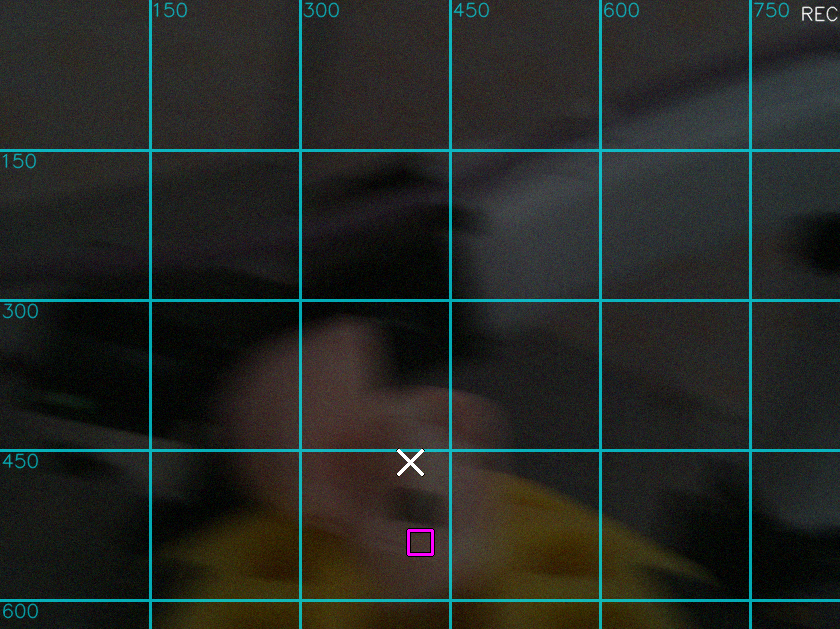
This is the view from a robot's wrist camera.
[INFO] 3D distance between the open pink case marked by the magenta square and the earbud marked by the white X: 0.01 metres
